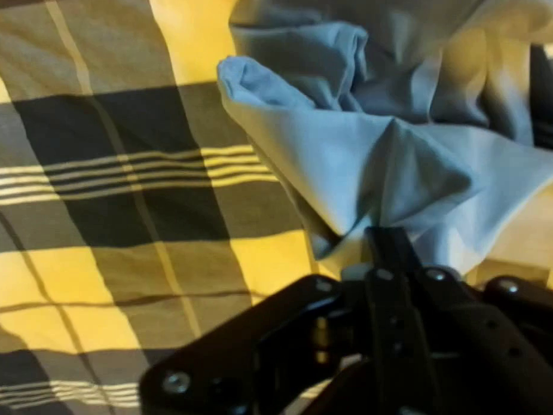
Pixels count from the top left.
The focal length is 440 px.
- Which is the far one, the surface at 188,362 or the surface at 58,109?
= surface at 58,109
- closer one? the surface at 312,293 / the surface at 112,298
= surface at 312,293
- Find which of the surface at 543,280 and the surface at 372,265 lies farther from the camera.
= surface at 543,280
- I want to know how far the surface at 78,230 is from the camera. Measure in cm. Digits only.
= 46.3
